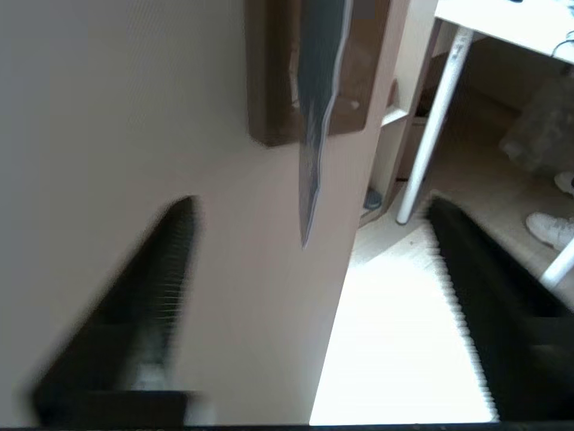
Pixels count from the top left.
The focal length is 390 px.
Operator: Can you see whether the point at (421,254) or the backplate at (266,77) is farther from the camera?
Robot: the point at (421,254)
Operator: From the camera, how far is the point at (397,178)? Give it in m. No need to be exact.
Robot: 1.5 metres
Operator: Tell me the distance between the camera and the point at (457,155). Give it in m. No need to be exact.
Robot: 1.7 metres
Operator: What's the depth to the point at (452,336)? Give it in m. No need to be exact.
Robot: 1.1 metres
Operator: Has the point at (388,201) got more than 2.6 metres of space between it and the camera? Answer yes or no.
Robot: no
